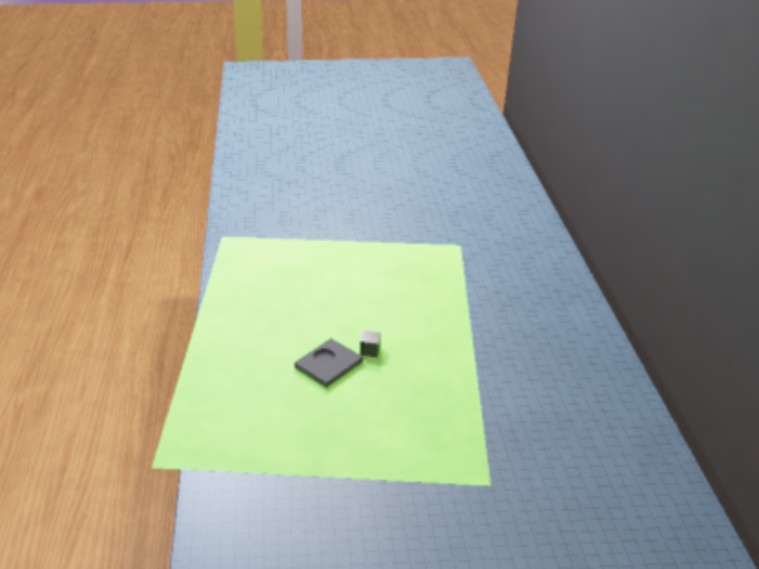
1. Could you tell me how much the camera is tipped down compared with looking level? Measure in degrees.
35
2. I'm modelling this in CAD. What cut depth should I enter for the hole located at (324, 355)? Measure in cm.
0.6
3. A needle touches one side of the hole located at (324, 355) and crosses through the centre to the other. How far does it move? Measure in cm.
2.9
